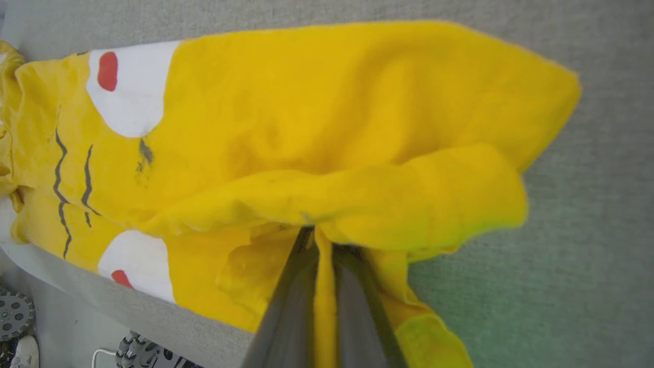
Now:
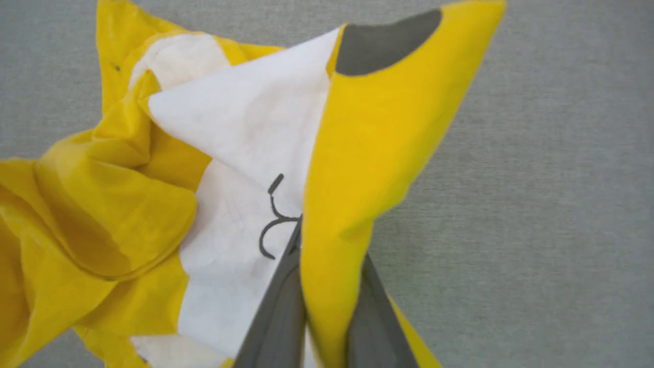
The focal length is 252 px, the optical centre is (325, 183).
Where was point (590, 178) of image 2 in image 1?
out of view
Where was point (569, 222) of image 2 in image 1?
out of view
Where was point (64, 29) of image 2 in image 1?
out of view
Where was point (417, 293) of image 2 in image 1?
out of view
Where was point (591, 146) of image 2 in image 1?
out of view
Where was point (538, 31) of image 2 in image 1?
out of view
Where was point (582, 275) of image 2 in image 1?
out of view
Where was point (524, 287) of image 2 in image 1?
out of view
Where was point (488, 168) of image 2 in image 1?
out of view
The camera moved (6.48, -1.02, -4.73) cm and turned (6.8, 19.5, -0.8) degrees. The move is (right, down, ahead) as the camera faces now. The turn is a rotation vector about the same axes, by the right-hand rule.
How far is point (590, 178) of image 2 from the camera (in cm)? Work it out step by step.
In image 1: out of view, so can't triangulate
Depth by eye ≈ 13.2 cm
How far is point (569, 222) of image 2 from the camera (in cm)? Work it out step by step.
In image 1: out of view, so can't triangulate
Depth by eye ≈ 13.0 cm
